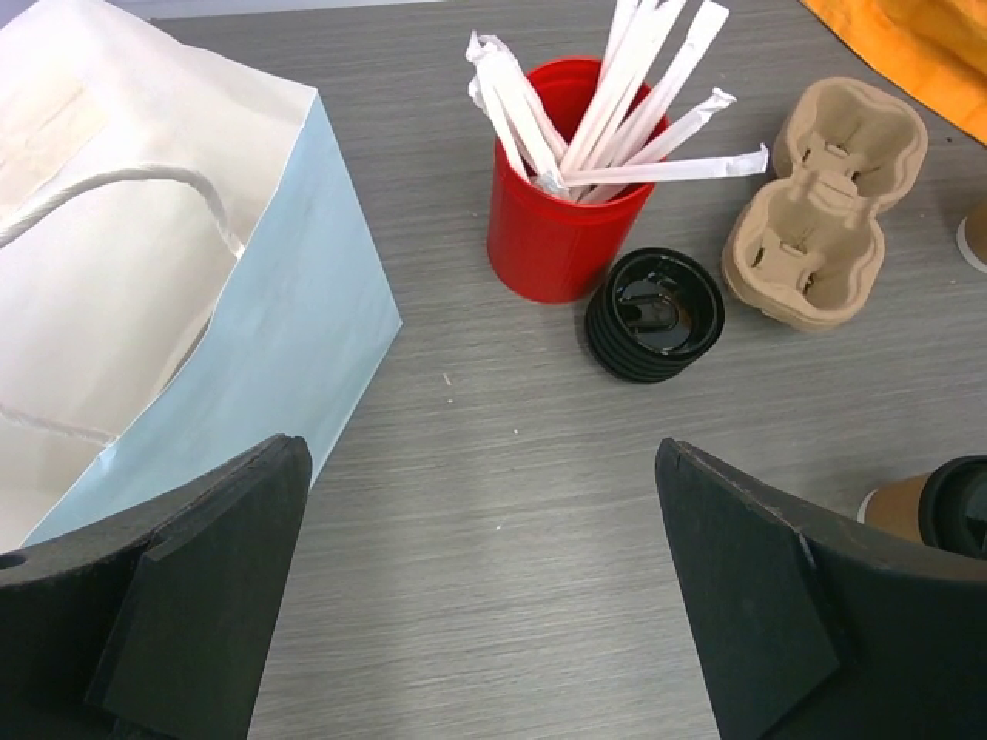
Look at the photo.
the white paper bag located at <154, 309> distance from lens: 0.372 meters
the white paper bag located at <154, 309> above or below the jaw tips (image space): above
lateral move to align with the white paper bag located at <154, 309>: 0.205 meters left
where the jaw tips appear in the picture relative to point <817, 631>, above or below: above
